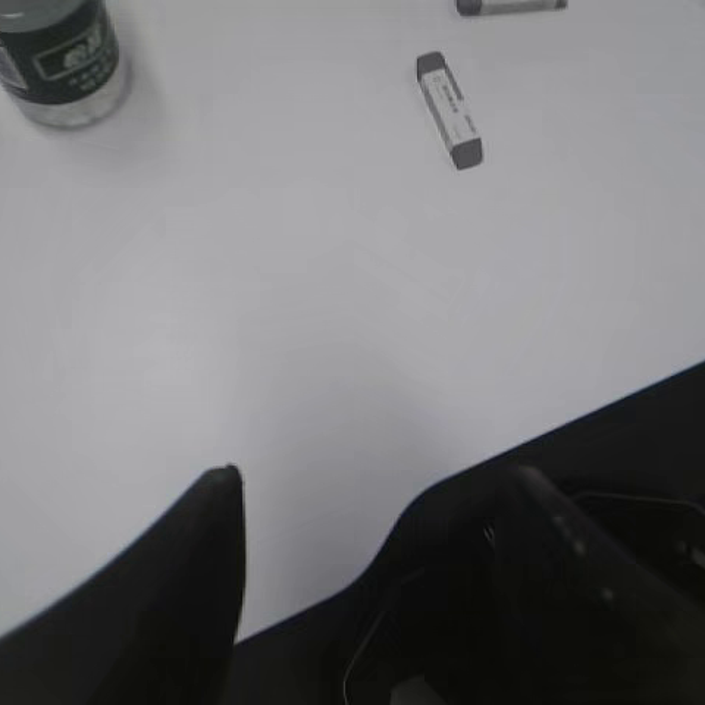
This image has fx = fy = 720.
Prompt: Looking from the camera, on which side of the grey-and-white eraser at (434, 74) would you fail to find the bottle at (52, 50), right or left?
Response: right

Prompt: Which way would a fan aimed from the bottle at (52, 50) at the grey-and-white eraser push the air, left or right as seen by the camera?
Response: right

